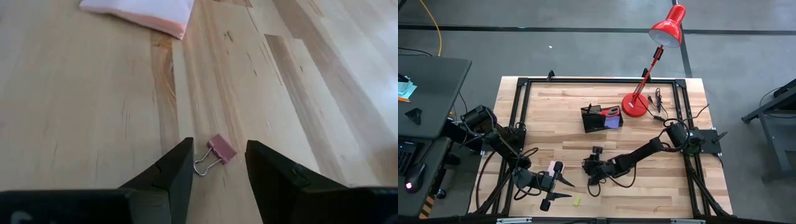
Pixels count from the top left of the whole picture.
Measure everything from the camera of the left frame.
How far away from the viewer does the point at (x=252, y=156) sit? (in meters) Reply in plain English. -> Around 0.092 m.
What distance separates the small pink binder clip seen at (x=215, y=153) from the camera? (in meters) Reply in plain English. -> About 0.126 m from the camera.
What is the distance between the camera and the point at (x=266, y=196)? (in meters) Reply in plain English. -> The point at (x=266, y=196) sits about 0.079 m away.
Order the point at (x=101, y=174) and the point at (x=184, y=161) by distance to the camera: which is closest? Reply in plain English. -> That's the point at (x=184, y=161).
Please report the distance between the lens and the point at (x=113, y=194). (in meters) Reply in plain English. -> 0.034 m, roughly.
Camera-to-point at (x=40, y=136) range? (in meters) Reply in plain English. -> Approximately 0.110 m.
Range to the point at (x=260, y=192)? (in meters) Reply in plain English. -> Estimated at 0.084 m.
